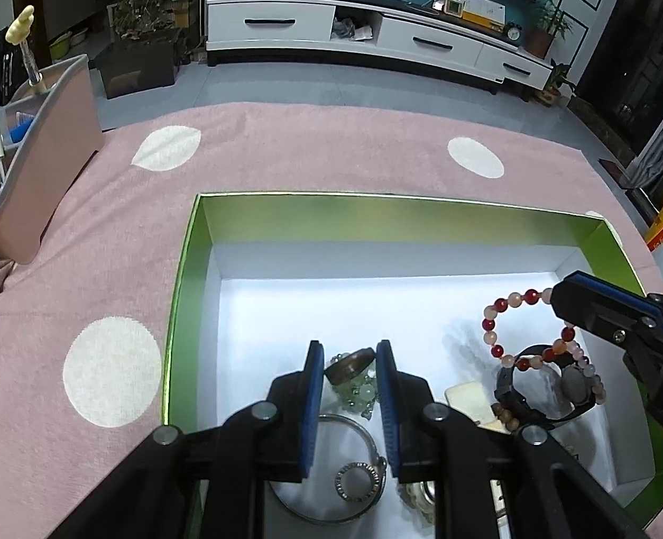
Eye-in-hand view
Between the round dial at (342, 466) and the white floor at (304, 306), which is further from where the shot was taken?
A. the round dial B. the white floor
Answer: B.
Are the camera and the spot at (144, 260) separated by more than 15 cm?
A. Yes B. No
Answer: A.
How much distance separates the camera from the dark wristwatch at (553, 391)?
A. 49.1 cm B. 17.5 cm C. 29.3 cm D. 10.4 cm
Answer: B.
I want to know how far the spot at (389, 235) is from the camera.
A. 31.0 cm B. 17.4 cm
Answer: B.
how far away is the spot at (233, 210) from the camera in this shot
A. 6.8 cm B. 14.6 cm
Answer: B.
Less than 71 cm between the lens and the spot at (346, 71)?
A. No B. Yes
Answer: A.
